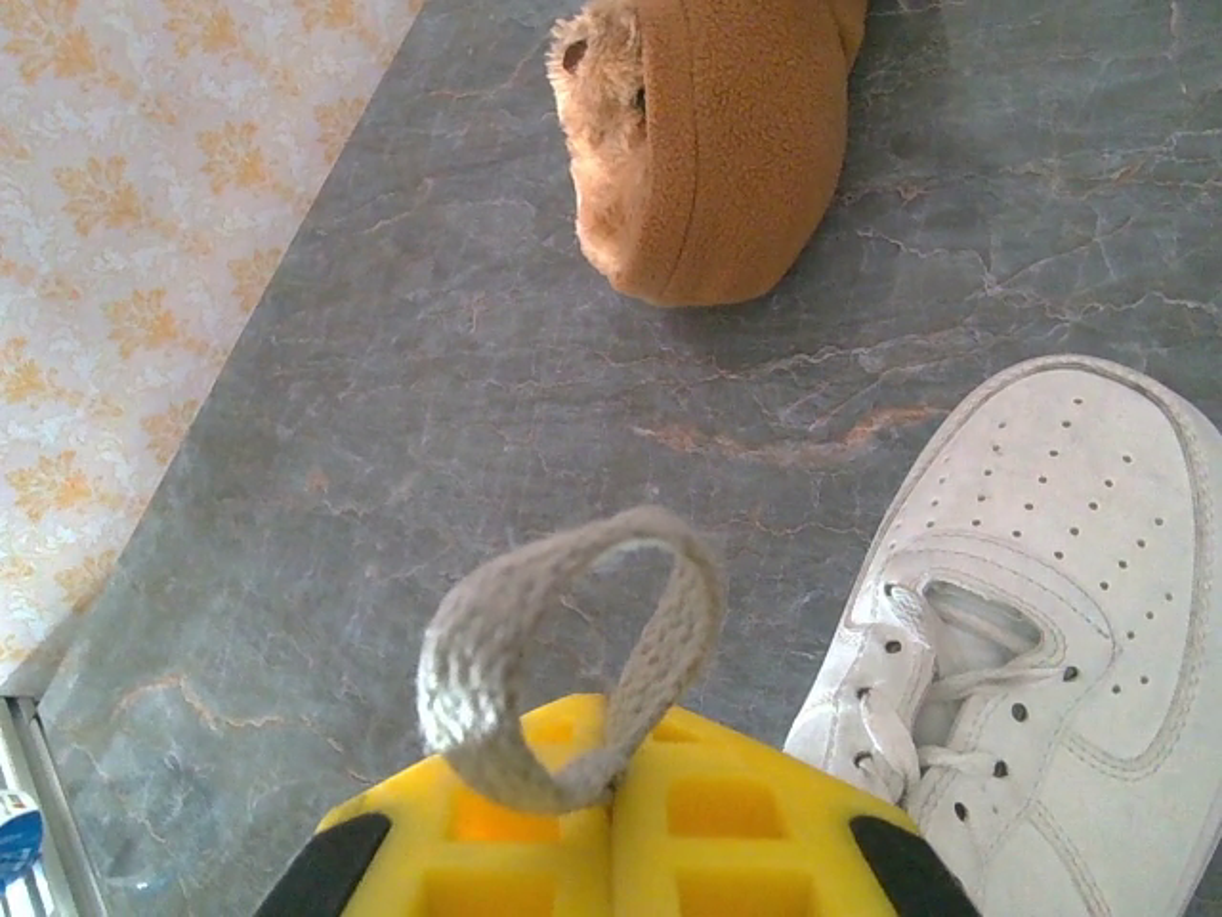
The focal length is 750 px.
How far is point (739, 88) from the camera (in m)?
0.243
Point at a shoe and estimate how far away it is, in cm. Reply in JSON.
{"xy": [1020, 679], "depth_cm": 16.2}
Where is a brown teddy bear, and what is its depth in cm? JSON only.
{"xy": [701, 109], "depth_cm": 24.2}
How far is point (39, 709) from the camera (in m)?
0.544
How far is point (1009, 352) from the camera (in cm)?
25.1
